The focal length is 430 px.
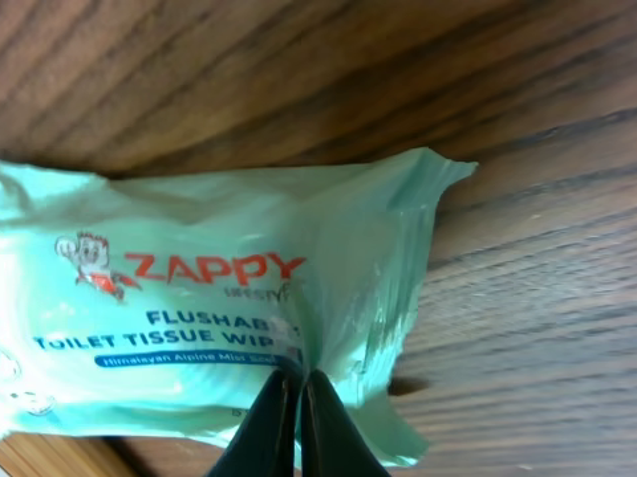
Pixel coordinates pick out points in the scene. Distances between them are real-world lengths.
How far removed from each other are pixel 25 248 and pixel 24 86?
0.04 metres

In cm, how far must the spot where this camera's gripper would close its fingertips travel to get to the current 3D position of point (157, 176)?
5.9

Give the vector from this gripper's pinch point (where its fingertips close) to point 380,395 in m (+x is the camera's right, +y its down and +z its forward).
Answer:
(0.020, 0.004, 0.012)

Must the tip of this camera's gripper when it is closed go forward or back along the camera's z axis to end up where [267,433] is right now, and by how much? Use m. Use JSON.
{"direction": "back", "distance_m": 0.030}

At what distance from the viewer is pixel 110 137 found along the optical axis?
0.10 meters

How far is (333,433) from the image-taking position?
0.214 ft

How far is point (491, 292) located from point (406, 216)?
0.087 feet

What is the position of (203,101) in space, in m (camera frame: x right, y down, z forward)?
(-0.024, -0.029, 0.088)

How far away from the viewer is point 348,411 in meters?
0.10

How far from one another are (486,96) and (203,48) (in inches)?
2.13

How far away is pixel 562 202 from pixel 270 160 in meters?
0.06

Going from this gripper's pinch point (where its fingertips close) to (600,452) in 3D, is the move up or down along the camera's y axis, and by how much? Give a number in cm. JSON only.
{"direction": "down", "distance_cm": 1.8}

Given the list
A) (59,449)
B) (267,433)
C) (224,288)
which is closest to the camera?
(267,433)

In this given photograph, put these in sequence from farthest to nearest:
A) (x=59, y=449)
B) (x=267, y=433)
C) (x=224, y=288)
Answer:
(x=59, y=449), (x=224, y=288), (x=267, y=433)

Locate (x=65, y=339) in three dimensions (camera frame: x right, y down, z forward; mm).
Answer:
(-57, 23, 93)

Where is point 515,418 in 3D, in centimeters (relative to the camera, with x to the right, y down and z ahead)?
(4.9, 4.5, 10.9)

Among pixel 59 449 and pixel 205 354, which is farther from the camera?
pixel 59 449

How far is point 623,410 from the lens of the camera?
0.331 ft

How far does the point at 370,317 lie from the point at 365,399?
0.03 metres

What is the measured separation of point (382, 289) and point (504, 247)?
0.085 ft

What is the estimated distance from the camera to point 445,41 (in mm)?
74

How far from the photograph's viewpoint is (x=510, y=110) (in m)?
0.08

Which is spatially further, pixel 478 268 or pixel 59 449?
pixel 59 449

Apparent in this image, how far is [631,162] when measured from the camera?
7.7 centimetres

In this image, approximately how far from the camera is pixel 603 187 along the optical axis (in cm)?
8.0

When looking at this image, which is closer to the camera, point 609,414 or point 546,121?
point 546,121

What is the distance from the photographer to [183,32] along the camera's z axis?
0.272 feet
